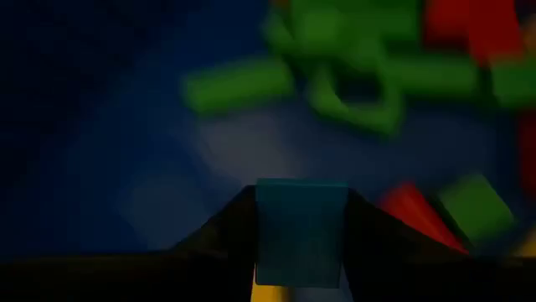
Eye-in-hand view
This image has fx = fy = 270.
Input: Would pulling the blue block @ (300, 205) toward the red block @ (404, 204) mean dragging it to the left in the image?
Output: No
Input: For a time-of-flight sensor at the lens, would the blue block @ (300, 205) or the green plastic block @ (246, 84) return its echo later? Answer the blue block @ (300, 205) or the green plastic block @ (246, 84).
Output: The green plastic block
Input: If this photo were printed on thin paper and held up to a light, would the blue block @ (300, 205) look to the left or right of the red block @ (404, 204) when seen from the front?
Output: Left
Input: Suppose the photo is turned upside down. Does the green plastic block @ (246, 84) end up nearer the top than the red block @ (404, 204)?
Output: No
